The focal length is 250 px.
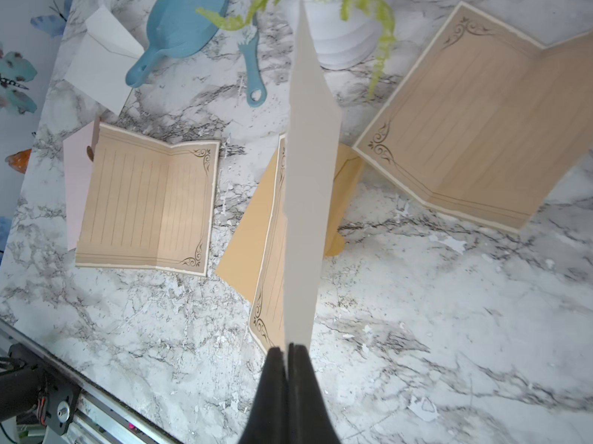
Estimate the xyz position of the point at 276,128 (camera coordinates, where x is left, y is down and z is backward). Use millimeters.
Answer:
(29, -120, -341)

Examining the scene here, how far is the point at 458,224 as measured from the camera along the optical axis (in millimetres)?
268

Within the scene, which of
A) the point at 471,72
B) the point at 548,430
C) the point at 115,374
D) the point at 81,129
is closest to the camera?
the point at 548,430

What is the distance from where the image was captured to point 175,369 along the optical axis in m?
0.34

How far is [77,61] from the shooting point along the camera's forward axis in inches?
19.89

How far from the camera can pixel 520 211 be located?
0.659ft

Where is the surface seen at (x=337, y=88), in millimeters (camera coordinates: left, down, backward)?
(-51, -159, -324)

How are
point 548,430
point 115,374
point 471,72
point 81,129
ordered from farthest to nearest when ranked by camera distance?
point 81,129, point 115,374, point 471,72, point 548,430

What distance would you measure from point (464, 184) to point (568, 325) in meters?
0.14

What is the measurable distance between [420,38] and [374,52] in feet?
0.17

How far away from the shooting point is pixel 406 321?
26.8 cm

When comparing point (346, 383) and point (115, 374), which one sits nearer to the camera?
point (346, 383)

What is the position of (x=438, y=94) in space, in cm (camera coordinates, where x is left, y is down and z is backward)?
(-15.6, -13.2, -28.8)

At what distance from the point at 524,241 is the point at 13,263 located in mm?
847

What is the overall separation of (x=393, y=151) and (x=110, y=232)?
38.3 cm

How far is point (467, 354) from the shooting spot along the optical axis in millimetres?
250

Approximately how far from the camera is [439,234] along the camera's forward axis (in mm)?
271

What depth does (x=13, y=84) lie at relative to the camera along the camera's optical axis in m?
0.53

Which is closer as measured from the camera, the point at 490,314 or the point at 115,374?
the point at 490,314

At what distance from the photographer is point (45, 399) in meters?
0.39

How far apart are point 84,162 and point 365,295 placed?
21.42 inches

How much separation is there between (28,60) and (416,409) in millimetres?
958

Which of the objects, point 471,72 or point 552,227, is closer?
point 552,227
